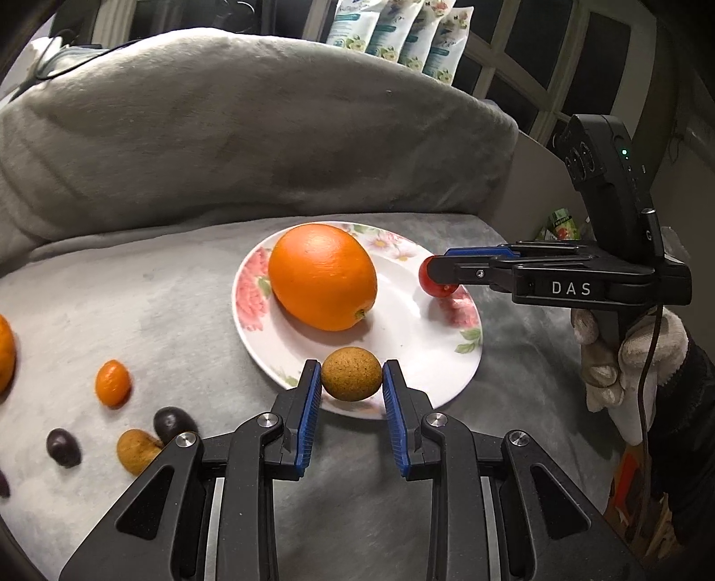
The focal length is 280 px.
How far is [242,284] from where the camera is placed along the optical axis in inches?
6.67

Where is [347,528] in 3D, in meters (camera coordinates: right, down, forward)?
(-0.002, 0.117, 0.102)

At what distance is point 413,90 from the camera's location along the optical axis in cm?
23.6

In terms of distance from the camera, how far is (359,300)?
0.163 metres

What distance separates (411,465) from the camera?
0.214ft

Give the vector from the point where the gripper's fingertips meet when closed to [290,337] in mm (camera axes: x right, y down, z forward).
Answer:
(-39, -9, 42)

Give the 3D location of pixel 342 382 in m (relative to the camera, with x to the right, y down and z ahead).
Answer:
(-0.004, 0.035, 0.109)

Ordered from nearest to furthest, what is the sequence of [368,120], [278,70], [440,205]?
[278,70] → [368,120] → [440,205]

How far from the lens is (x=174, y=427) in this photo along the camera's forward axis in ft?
0.343

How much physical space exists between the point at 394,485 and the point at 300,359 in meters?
0.092

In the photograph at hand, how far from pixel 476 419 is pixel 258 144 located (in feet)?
0.932

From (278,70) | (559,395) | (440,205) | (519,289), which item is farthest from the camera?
(440,205)

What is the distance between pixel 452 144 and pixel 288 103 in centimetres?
22.6

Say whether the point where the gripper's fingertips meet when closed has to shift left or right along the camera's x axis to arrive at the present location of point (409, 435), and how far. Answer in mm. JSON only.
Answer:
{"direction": "right", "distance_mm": 17}

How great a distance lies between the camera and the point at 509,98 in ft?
3.548

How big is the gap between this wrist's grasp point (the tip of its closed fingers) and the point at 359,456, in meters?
0.054

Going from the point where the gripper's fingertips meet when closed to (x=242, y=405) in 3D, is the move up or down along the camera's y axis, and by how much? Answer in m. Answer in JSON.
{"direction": "down", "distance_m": 0.028}

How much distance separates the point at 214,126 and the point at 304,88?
0.281ft

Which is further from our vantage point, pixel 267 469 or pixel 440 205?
pixel 440 205

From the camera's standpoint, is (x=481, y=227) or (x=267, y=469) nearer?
(x=267, y=469)

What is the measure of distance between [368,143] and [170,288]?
9.54 inches

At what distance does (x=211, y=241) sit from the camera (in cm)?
23.2

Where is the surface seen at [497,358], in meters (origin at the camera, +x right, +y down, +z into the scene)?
(0.124, 0.052, 0.209)

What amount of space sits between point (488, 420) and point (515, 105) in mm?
1802

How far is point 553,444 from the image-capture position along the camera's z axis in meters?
0.154

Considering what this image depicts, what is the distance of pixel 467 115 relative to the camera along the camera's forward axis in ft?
0.930

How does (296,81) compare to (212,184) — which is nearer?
(296,81)
